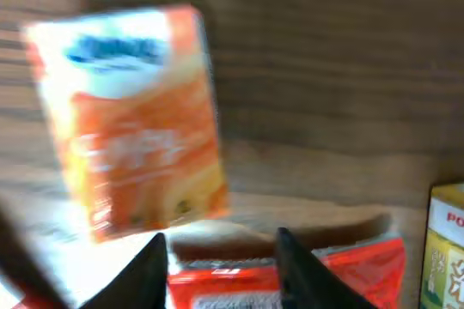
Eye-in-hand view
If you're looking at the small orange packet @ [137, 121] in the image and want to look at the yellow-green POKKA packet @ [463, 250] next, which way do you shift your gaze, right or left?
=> Right
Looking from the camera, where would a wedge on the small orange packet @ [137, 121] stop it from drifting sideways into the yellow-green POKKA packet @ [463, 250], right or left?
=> Right
